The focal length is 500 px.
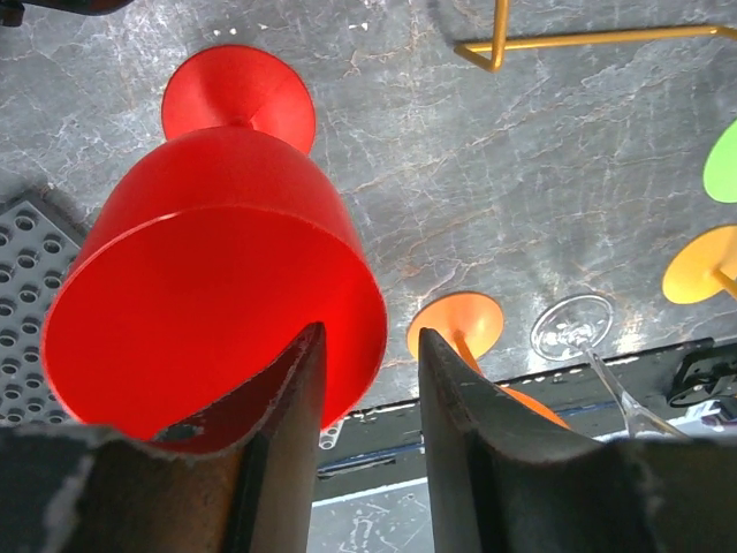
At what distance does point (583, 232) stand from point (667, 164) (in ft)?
0.218

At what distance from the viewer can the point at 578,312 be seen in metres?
0.389

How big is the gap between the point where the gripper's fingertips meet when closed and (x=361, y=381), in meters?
0.014

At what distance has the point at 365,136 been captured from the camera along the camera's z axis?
26.9cm

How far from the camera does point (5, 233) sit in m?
0.245

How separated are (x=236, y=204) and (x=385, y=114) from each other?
0.589ft

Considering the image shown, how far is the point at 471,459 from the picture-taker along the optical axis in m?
0.065

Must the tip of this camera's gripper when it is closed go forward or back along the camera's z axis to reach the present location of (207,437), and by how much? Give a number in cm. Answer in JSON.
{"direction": "back", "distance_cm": 7.6}

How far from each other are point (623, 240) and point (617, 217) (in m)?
0.023

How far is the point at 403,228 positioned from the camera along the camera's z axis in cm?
31.0

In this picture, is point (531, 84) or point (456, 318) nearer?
point (531, 84)

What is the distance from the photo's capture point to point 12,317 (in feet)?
0.907

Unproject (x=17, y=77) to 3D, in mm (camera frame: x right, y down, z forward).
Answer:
(-156, -88, 223)

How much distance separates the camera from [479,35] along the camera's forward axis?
0.814 ft

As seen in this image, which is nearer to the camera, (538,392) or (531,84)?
(531,84)

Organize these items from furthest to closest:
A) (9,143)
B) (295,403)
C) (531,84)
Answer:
1. (531,84)
2. (9,143)
3. (295,403)

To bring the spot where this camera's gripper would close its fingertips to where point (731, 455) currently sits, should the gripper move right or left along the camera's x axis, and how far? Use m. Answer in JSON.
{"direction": "right", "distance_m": 0.023}

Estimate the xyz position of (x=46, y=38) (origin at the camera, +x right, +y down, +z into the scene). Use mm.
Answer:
(-139, -103, 216)

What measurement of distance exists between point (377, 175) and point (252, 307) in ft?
0.489

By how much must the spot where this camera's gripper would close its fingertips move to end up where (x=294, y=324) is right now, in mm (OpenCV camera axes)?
(-25, -3, 14)

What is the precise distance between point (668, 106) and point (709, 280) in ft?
0.572

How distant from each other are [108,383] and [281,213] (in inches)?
2.71

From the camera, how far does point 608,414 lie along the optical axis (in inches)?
19.03

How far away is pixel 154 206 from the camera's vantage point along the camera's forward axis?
10.4 centimetres

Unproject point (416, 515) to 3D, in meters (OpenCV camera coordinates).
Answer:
(0.051, 0.257, 0.532)

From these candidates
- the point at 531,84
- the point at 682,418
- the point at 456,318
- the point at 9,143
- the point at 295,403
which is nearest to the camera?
the point at 295,403

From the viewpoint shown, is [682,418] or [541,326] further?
[682,418]
